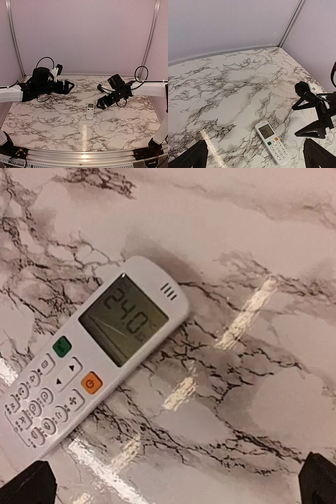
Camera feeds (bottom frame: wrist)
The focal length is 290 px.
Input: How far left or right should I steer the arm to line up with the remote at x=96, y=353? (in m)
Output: About 0.042 m left, I think.
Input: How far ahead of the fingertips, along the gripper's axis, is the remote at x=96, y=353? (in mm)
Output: Roughly 68 mm ahead of the tips.
